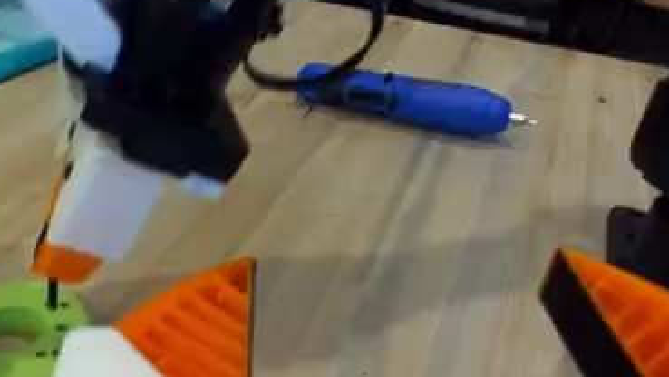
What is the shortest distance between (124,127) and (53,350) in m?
0.161

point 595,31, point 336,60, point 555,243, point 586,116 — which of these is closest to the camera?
point 555,243

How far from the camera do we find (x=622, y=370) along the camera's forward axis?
6.01 inches

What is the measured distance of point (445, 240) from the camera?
0.511 meters

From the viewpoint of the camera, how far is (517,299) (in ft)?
1.521

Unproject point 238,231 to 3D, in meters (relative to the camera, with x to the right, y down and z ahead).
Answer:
(-0.071, 0.031, 0.484)

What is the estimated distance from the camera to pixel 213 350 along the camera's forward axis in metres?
0.166

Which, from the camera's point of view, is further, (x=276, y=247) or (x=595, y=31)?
(x=595, y=31)

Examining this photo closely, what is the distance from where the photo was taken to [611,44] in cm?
177.2

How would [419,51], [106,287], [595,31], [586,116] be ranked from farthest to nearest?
[595,31], [419,51], [586,116], [106,287]

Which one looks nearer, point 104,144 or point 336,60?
point 104,144

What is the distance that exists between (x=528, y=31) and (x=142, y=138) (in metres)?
1.692

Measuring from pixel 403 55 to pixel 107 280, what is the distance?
20.70 inches

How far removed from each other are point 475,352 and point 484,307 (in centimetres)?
4.6

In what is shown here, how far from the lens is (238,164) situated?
0.271 m

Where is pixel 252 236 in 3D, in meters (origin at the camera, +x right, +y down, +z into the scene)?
(-0.060, 0.035, 0.480)

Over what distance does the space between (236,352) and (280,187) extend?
0.378m

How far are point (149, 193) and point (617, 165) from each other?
0.515 metres

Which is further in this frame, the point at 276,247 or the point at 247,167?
the point at 247,167

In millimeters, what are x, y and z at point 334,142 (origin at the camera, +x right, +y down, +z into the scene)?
(-1, -42, 621)

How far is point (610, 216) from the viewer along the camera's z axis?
1.820 feet

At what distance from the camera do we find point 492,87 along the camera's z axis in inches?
30.61

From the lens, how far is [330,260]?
1.544ft
